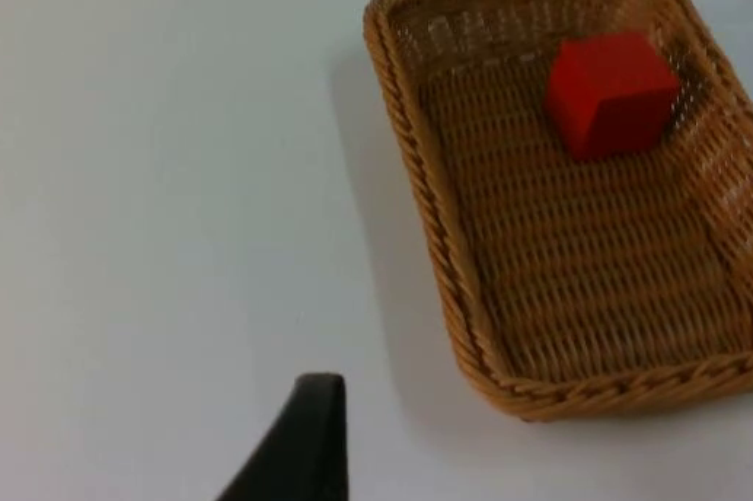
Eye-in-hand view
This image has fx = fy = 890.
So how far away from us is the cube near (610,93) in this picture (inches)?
18.5 inches
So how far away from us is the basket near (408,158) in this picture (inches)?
17.7 inches
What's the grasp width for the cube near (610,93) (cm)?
7.6 centimeters
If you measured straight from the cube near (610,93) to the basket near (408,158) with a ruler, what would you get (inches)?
4.5 inches
